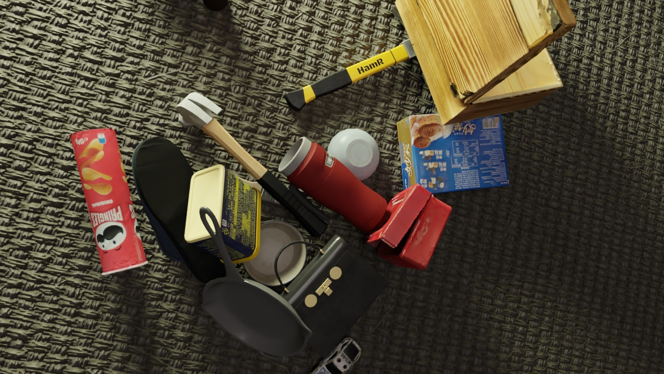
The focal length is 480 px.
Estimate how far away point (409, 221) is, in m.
0.817
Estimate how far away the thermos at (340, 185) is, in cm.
87.4
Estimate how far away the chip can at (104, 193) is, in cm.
78.0
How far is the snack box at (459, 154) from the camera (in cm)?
95.5
